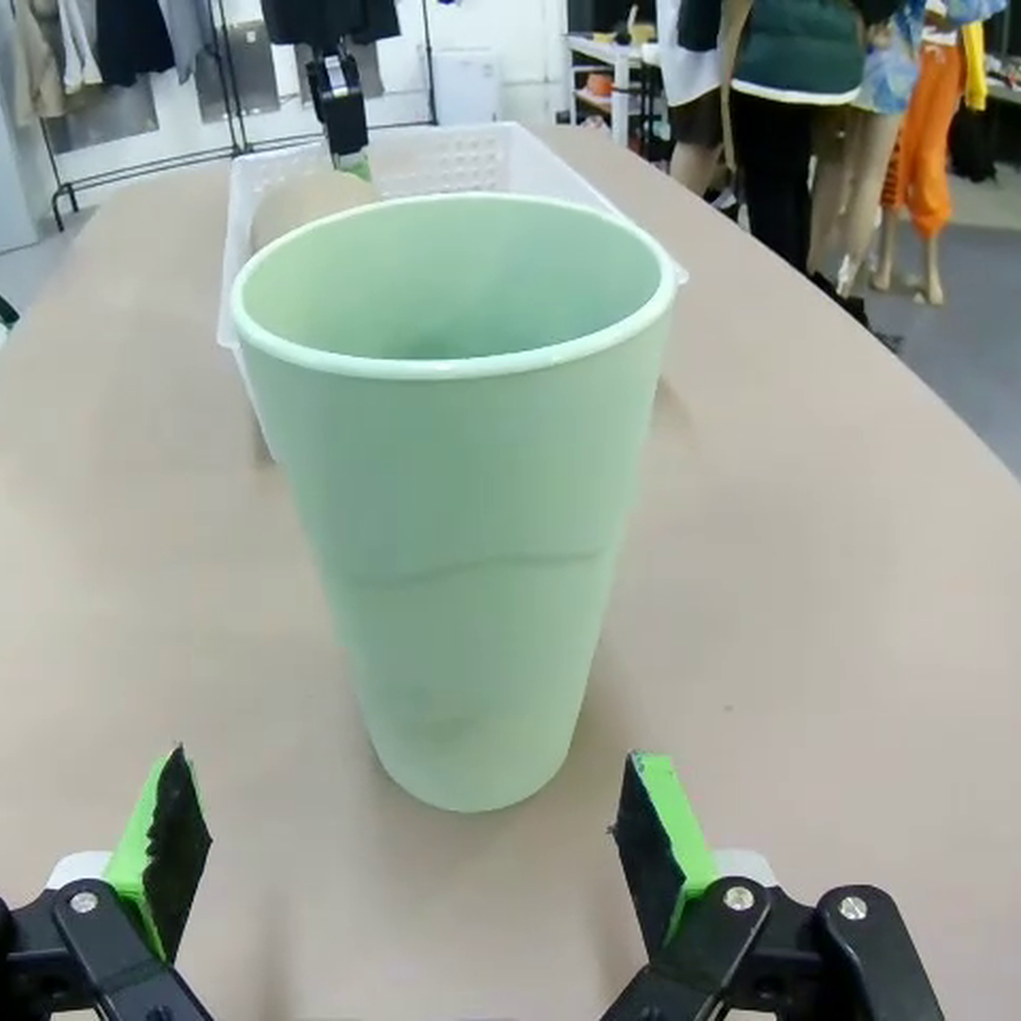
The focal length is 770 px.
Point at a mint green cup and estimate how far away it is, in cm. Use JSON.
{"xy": [471, 303], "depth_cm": 18.2}
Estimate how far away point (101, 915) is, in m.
0.10
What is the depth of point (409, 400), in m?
0.12
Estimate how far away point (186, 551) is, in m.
0.33
